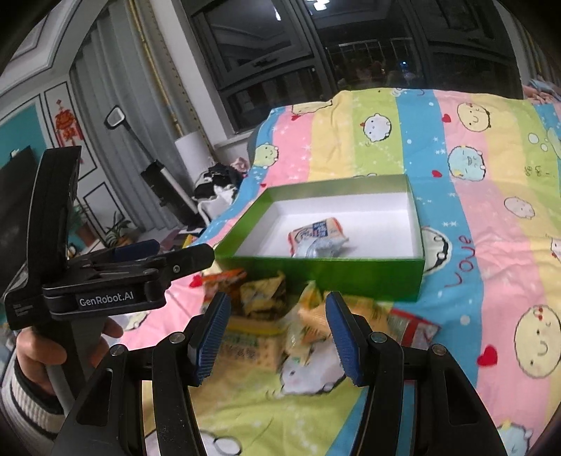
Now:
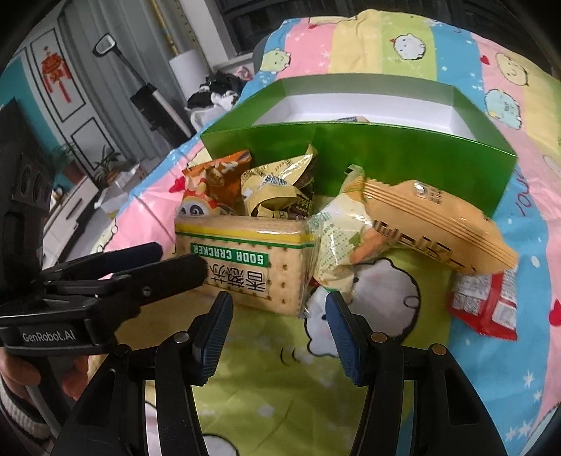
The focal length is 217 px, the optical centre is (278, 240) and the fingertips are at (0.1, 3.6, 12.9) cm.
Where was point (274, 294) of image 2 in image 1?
[261, 361]
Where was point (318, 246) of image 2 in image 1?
[285, 334]
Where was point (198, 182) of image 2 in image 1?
[213, 291]
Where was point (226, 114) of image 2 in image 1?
[228, 225]
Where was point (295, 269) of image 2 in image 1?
[272, 348]
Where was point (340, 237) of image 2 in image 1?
[299, 328]
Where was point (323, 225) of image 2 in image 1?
[288, 323]
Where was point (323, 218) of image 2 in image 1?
[288, 319]
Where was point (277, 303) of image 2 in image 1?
[263, 365]
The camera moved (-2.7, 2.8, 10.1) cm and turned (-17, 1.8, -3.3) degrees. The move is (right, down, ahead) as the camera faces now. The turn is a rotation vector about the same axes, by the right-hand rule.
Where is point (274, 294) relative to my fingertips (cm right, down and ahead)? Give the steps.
Same point in image 1: (261, 361)
Lens distortion: too large to triangulate
Depth by eye ≈ 12.9 cm
Right of the camera = (x - centre x) × depth / focal length = (274 - 278) × 12.9 / 217 = -0.2 cm
Down from the camera = (y - centre y) × depth / focal length = (294 - 240) × 12.9 / 217 = 3.2 cm
From the fingertips = (right, down, depth) - fingertips = (-0.2, 3.2, 12.9) - (0.1, 3.6, 12.9) = (-0.3, -0.4, 0.0) cm
If I closed now, would that point be between the fingertips? yes
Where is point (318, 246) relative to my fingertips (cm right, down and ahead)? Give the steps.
Same point in image 1: (285, 334)
Lens distortion: small
Without the rotation = (285, 334) rotated by (17, -1.8, 3.3) degrees = (275, 264)
Shift in x = 275 - 318 = -43 px
Pixels from centre = 275 - 278 = -3 px
Depth = (focal length × move right - pixels from centre × move ahead) / shift = (217 × (-2.7) - (-3) × 10.1) / (-43) = (-585.9 - (-30.3)) / (-43) = -555.6 / (-43) = 12.9 cm
Right of the camera = (x - centre x) × depth / focal length = (318 - 278) × 12.9 / 217 = 2.4 cm
Down from the camera = (y - centre y) × depth / focal length = (246 - 240) × 12.9 / 217 = 0.4 cm
From the fingertips = (right, down, depth) - fingertips = (2.4, 0.4, 12.9) - (0.1, 3.6, 12.9) = (2.3, -3.2, 0.0) cm
If I closed now, would that point be between the fingertips? no
